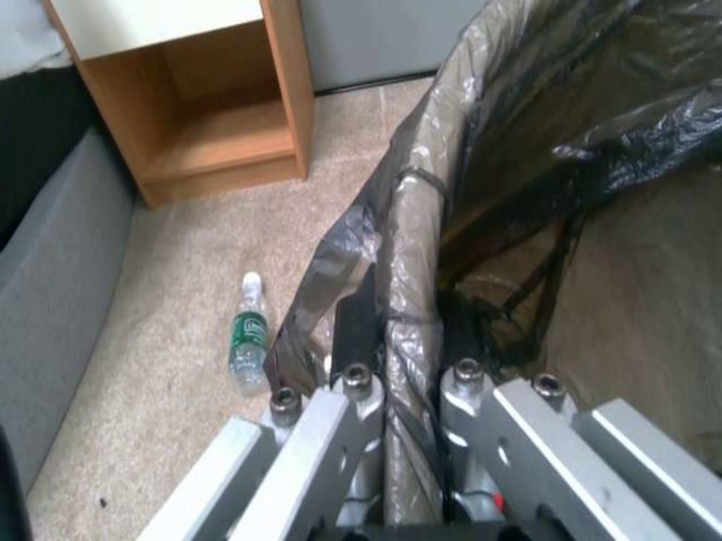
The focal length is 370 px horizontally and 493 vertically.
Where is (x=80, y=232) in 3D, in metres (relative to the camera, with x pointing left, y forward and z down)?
(0.516, 0.674, -0.054)

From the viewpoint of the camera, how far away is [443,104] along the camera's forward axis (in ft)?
0.435

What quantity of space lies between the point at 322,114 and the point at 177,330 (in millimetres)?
594

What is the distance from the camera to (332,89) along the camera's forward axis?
3.612 ft

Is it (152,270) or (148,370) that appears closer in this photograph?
(148,370)

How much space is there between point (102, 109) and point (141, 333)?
14.58 inches

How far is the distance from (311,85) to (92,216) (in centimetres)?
58.7

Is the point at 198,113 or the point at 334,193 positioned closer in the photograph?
the point at 334,193

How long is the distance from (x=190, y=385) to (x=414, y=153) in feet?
1.877

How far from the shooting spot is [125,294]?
72.4 cm

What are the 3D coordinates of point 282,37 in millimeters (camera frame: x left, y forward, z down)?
(159, 735, -348)

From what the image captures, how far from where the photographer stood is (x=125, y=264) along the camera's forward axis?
776mm

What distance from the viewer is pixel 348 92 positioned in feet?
3.556

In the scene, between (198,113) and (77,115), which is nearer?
(77,115)

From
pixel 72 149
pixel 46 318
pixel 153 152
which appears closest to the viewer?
pixel 46 318

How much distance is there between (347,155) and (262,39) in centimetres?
36.7

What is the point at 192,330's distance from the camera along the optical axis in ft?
2.148

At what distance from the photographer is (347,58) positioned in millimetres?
1049

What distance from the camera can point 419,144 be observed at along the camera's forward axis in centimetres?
12.9

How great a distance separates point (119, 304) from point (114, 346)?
83mm

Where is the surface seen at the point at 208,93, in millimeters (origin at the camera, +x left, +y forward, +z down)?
(438, 1055, -382)

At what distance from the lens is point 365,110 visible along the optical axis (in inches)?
40.07

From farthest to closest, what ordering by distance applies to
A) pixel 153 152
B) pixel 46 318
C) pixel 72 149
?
pixel 153 152 > pixel 72 149 > pixel 46 318
